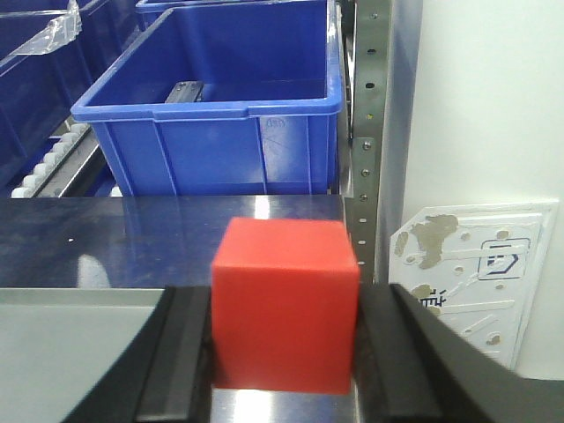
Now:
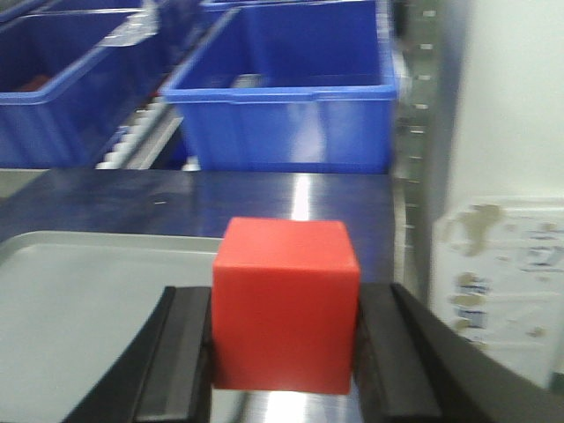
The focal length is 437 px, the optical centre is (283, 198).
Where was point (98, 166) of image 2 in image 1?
[12, 194]
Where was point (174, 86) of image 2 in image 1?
[89, 103]
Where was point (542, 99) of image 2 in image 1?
[493, 105]
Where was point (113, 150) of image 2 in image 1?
[31, 172]
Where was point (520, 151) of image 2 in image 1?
[472, 159]
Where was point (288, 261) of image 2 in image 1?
moved
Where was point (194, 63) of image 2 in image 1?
[114, 74]
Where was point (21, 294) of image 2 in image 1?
out of view
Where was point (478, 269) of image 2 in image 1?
[434, 281]
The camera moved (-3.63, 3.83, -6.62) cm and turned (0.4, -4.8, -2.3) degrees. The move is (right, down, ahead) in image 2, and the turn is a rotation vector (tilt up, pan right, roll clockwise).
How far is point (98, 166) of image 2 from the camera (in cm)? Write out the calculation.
Match in image 1: (12, 194)
Lens distortion: small
With the camera's turn undone = (12, 194) rotated by (-0.4, 4.8, 2.3) degrees = (61, 188)
Parallax in x = 61 - 98 = -37 px
Pixels from centre = 61 - 283 = -222 px
Depth = (focal length * move right - pixels from centre * move ahead) / parallax = (437 * (-3.63) - (-222) * (-6.62)) / (-37) = (-1586.31 - 1469.64) / (-37) = -3055.95 / (-37) = 82.6 cm
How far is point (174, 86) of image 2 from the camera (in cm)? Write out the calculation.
Match in image 1: (89, 103)
Lens distortion: small
With the camera's turn undone = (89, 103) rotated by (-0.4, 4.8, 2.3) degrees = (135, 102)
Parallax in x = 135 - 174 = -39 px
Pixels from centre = 135 - 283 = -148 px
Depth = (focal length * move right - pixels from centre * move ahead) / parallax = (437 * (-3.63) - (-148) * (-6.62)) / (-39) = (-1586.31 - 979.76) / (-39) = -2566.07 / (-39) = 65.8 cm
